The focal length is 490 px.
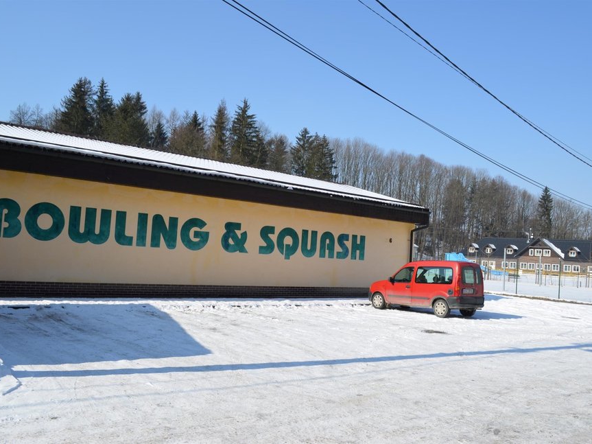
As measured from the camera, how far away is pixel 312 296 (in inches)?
768

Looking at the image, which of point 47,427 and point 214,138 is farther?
point 214,138

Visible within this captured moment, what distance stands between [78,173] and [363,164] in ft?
210

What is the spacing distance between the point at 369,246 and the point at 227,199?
7.25 metres

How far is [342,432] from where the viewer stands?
5.16 m

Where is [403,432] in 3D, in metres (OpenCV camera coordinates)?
(1.14, 2.25, 5.24)

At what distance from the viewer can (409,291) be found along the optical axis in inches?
664

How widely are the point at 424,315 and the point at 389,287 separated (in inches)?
66.6

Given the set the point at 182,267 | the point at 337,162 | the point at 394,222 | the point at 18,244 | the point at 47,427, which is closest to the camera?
the point at 47,427

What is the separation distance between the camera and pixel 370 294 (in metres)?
18.1

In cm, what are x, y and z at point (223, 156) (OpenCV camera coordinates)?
(-785, -711, 5368)

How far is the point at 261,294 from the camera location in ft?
59.2

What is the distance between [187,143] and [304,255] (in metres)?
37.3

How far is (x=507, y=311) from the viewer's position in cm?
1958

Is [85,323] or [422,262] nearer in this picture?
[85,323]

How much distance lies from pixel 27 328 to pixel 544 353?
1073 cm

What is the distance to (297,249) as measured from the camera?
19.1 m

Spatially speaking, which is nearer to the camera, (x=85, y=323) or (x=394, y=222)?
(x=85, y=323)

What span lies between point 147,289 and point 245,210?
4.45 meters

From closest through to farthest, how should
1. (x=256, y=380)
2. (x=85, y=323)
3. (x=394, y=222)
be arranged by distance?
(x=256, y=380) < (x=85, y=323) < (x=394, y=222)

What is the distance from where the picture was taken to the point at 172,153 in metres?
22.6

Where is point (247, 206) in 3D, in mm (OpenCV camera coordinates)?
(-1764, -548, 17835)

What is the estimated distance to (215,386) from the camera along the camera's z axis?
679cm
